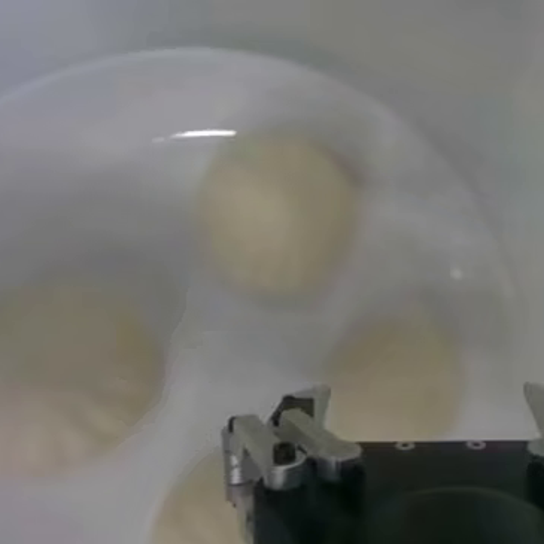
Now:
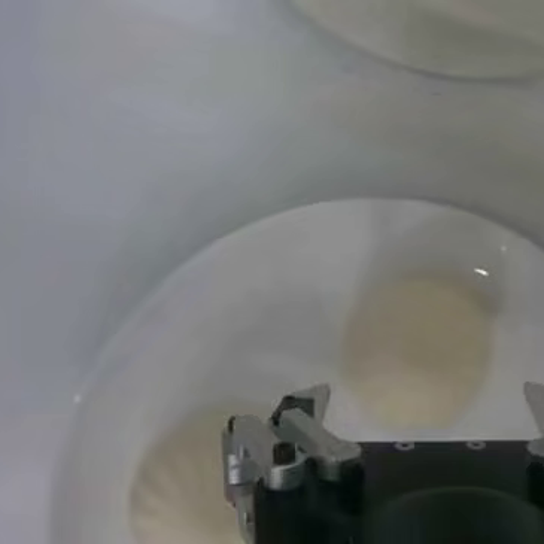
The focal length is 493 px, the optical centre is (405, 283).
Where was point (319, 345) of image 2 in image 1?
[174, 207]
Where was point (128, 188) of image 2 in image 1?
out of view
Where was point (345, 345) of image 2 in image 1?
[203, 207]
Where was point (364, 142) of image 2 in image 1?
out of view
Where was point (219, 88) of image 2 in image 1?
out of view
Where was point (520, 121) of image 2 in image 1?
out of view
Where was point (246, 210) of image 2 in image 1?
[74, 60]
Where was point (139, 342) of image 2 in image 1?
out of view
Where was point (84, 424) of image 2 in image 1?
out of view
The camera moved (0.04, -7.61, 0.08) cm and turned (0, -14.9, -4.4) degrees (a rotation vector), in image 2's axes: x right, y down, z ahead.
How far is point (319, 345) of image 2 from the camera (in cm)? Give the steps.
In image 1: (174, 207)
Lens distortion: small
Without the rotation = (174, 207) rotated by (0, 14.9, 4.4) degrees = (322, 202)
Parallax in y = 202 - 345 = -143 px
Pixels from centre = 202 - 283 = -81 px
Depth = (focal length * move down - pixels from centre * move ahead) / parallax = (493 * (-7.61) - (-81) * 0.08) / (-143) = (-3751.73 - (-6.48)) / (-143) = -3745.25 / (-143) = 26.2 cm
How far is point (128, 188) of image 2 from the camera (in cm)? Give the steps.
In image 1: out of view, so can't triangulate
Estimated depth: about 25.0 cm
